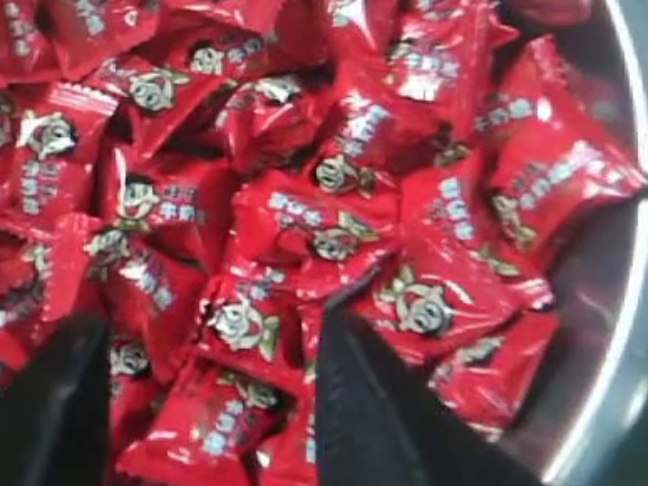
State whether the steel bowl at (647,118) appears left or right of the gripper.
right
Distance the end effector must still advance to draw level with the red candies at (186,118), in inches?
3.7
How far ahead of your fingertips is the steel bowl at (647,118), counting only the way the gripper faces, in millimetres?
62
